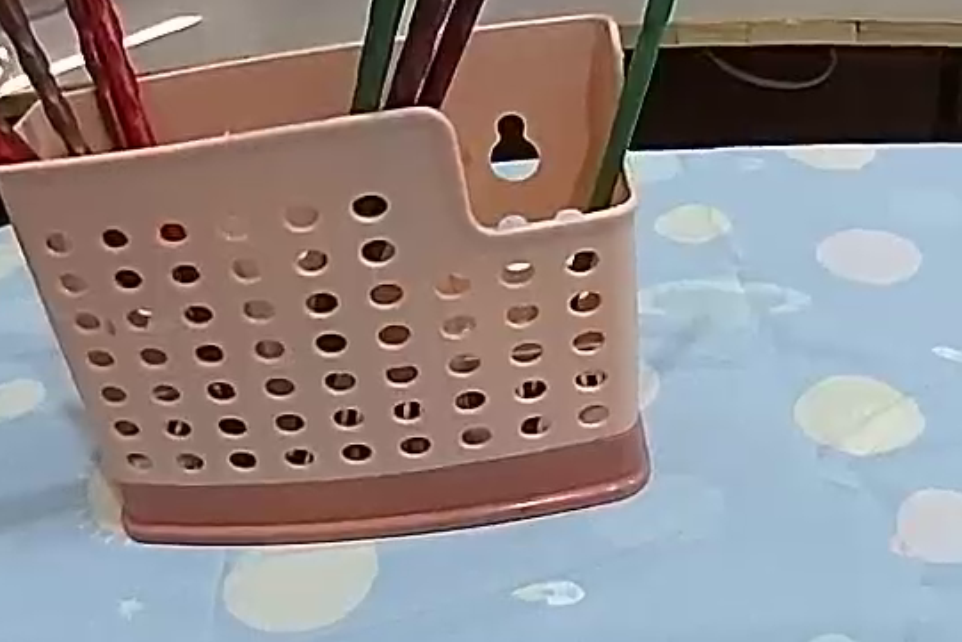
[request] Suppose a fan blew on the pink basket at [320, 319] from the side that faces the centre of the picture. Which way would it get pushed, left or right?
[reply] Left
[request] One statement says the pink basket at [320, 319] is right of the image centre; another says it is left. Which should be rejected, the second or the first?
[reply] The first
